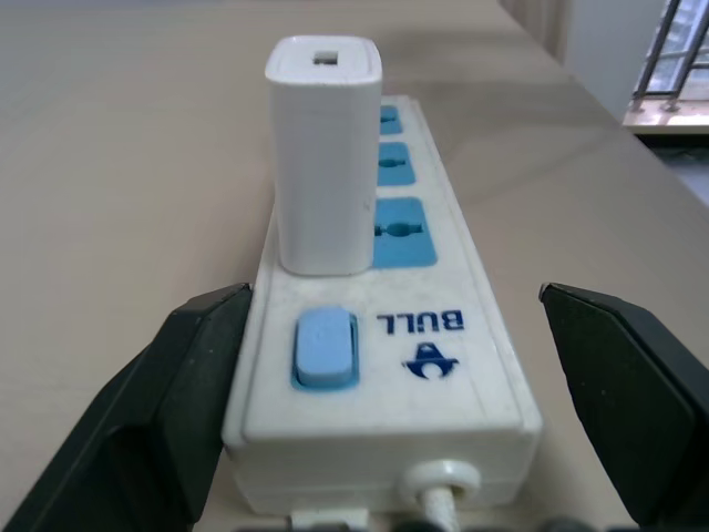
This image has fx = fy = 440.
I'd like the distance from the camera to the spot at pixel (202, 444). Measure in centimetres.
About 7.3cm.
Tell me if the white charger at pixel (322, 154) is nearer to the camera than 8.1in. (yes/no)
Yes.
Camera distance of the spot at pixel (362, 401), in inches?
About 3.1in.
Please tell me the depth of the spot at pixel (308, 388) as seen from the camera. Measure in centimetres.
About 8.0cm.
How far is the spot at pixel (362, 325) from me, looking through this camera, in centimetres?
About 9.3cm.
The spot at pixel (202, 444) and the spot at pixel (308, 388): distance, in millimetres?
About 20mm.
